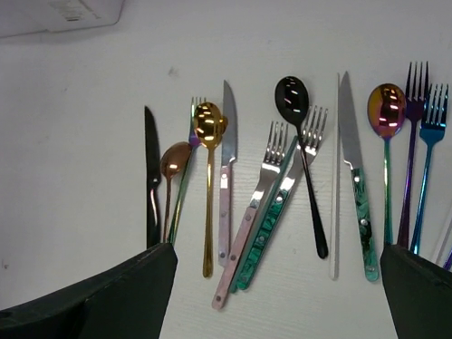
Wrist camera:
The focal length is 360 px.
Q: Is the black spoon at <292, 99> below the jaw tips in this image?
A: No.
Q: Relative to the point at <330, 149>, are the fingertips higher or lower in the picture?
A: In the picture, the fingertips appear lower than the point at <330, 149>.
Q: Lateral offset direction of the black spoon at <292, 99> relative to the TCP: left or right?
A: I'm going with right.
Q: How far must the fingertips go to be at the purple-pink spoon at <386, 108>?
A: 26.4 cm, roughly.
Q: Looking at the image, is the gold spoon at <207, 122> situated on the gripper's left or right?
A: My answer: left.
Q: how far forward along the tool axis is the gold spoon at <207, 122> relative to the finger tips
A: Around 26.6 cm to go.
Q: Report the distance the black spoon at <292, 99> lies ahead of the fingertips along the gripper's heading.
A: Roughly 26.6 cm.
